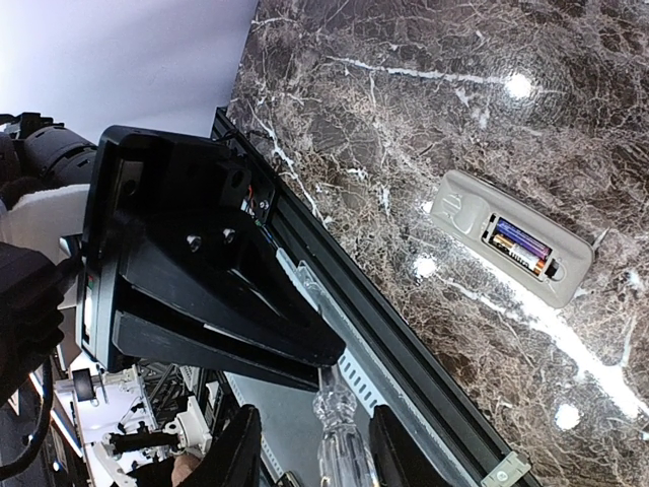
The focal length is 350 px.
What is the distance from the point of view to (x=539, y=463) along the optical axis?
0.673 feet

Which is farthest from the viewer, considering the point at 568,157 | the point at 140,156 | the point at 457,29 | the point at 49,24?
the point at 49,24

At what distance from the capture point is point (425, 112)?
0.282 meters

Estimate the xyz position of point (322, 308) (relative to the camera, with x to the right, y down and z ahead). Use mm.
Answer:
(9, 79, 421)

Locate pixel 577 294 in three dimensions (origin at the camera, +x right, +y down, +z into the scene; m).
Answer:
(0.180, 0.035, 0.191)

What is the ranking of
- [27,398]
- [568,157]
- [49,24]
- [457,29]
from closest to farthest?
1. [568,157]
2. [457,29]
3. [49,24]
4. [27,398]

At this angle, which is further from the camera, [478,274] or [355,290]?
[355,290]

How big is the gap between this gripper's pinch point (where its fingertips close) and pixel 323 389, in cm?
1.5

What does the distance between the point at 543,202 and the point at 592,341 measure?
0.105 metres

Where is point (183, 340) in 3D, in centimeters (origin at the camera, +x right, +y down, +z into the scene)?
(-4.5, 3.2, 10.9)

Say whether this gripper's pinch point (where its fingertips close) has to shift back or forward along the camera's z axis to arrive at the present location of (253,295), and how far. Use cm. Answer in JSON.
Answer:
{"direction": "forward", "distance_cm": 1.8}

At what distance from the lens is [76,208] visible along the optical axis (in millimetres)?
105

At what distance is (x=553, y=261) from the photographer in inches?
7.47

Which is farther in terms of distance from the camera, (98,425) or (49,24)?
(98,425)

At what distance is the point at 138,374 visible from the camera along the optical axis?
2896 mm

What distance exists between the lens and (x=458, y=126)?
25.8 centimetres

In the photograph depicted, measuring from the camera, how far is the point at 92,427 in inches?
101.13

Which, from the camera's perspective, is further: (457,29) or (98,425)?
(98,425)

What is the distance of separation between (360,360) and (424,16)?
1.192ft

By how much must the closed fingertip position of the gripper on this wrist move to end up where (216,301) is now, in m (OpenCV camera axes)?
(-0.031, -0.034, 0.010)

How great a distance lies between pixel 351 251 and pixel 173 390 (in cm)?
349.6

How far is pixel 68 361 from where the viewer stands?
757 millimetres

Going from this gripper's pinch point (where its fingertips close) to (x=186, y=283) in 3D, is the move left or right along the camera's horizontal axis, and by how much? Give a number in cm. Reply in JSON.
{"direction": "left", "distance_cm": 4.0}

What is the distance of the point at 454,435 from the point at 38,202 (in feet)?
1.157

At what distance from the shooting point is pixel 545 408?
0.208 m

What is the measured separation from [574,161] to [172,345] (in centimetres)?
25.4

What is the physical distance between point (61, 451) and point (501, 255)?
4.452m
